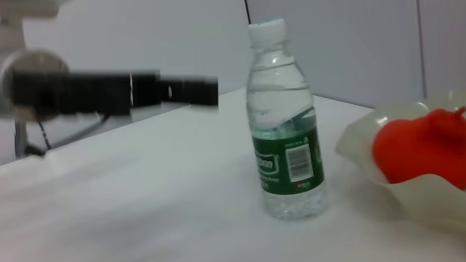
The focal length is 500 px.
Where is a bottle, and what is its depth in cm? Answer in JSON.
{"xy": [286, 135], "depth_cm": 42.6}
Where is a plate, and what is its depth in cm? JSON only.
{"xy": [360, 144], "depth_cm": 47.9}
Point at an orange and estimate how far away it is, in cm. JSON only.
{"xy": [422, 149], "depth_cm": 43.1}
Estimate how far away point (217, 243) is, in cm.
44.6
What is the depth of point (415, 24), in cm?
58.5
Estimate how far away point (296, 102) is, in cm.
42.4
